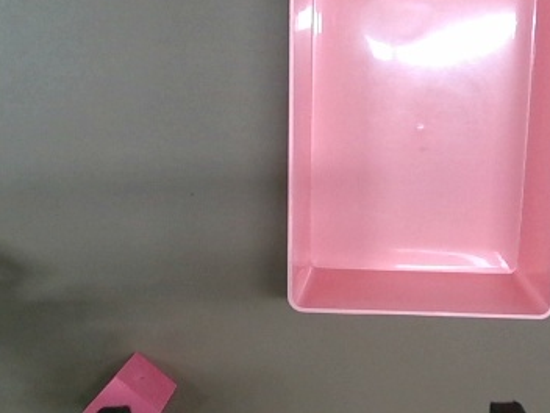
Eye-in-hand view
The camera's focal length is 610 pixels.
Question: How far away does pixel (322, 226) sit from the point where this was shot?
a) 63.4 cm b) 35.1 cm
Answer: a) 63.4 cm

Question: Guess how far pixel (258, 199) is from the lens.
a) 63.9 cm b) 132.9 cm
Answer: a) 63.9 cm

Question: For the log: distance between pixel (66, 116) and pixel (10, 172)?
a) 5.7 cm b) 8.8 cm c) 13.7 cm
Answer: b) 8.8 cm

